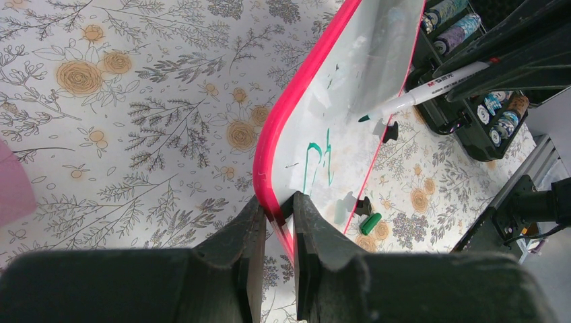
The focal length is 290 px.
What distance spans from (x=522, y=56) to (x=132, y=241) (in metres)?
0.340

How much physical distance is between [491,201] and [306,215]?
645 mm

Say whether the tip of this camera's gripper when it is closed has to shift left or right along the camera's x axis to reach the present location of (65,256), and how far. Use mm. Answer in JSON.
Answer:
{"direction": "left", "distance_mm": 23}

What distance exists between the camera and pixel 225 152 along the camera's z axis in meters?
0.354

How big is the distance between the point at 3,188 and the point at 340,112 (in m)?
0.298

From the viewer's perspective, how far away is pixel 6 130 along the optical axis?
10.39 inches

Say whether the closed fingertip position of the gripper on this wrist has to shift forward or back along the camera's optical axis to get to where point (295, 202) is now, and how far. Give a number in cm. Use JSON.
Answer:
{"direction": "back", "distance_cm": 2.2}

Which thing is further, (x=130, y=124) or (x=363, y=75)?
(x=130, y=124)

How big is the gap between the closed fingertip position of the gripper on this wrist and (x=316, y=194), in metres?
0.040

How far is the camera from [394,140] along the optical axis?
497 millimetres

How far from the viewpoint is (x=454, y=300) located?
3.0 cm

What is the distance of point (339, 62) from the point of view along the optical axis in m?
0.143

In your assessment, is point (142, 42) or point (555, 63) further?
point (142, 42)

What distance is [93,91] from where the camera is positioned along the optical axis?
0.995ft

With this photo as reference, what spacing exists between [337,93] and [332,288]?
127 millimetres

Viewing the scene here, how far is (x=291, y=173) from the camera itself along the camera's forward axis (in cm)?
13.1

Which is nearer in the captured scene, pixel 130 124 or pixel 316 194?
pixel 316 194

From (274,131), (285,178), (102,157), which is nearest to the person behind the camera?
(274,131)

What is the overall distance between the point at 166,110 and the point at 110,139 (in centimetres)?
6.7

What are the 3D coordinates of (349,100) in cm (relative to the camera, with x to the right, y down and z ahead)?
(4.1, -4.2, 18.8)

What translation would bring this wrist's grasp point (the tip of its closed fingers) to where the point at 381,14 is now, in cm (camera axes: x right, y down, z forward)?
(6.3, -11.6, 3.6)

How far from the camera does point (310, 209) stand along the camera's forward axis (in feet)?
0.382

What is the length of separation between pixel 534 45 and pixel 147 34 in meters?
0.365

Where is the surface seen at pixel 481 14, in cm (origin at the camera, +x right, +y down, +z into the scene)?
(43.1, -33.2, 63.3)

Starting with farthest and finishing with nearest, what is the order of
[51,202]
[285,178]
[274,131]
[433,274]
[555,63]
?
[51,202] → [555,63] → [285,178] → [274,131] → [433,274]

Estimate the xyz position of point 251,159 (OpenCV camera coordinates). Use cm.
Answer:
(-4.5, -0.6, 36.8)

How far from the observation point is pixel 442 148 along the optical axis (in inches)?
21.90
